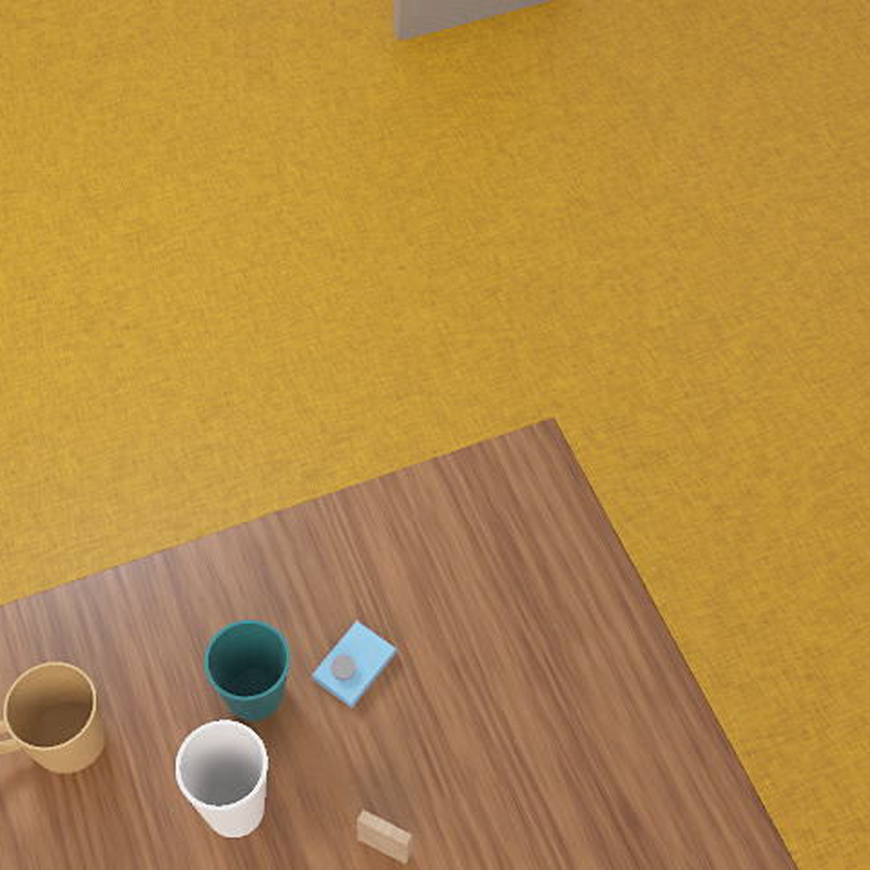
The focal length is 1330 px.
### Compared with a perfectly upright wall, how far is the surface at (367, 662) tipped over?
89°

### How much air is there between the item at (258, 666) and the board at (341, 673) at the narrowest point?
25 millimeters

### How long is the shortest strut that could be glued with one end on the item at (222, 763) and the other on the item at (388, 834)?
73 millimeters

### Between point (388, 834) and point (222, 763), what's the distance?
143 millimeters

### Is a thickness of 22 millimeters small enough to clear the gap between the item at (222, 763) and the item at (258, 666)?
yes

